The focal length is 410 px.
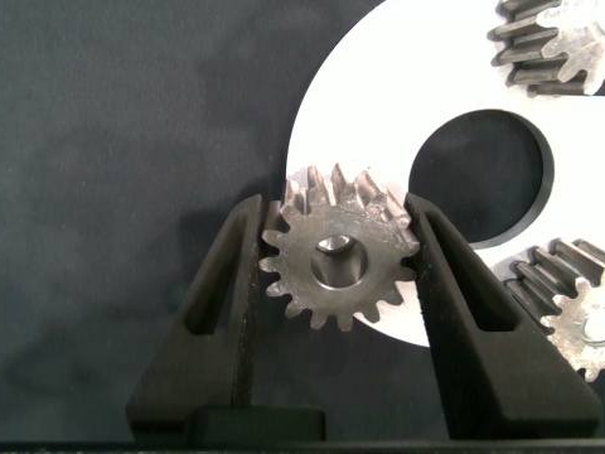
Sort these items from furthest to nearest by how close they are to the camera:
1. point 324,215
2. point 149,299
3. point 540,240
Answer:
point 149,299 → point 540,240 → point 324,215

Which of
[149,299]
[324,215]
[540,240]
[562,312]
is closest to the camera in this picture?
[324,215]

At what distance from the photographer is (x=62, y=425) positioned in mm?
194

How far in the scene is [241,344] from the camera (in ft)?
0.24

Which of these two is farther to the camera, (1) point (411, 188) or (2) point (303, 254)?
(1) point (411, 188)

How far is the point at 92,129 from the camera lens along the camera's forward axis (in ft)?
0.49

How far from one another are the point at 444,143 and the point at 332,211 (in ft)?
0.22

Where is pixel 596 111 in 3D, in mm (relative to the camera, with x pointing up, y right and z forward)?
(38, 97, 135)

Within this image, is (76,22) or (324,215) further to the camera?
(76,22)

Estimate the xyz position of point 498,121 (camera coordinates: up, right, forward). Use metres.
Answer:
(0.036, 0.067, 0.142)

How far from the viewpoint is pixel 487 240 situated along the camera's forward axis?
0.509 feet

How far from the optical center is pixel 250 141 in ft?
0.49

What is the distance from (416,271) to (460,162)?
0.195 feet

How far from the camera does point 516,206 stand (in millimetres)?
151

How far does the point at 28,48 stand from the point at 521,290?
195 mm

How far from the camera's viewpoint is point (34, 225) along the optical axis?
0.533 feet

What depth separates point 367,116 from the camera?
137 mm

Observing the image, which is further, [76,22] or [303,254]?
[76,22]

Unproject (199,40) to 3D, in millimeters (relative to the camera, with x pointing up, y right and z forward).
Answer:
(63, -35, 138)

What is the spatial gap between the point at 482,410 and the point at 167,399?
0.05 meters

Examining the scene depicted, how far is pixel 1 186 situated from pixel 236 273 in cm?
12.4

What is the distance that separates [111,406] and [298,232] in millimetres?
150

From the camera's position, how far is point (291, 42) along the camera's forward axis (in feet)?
0.45
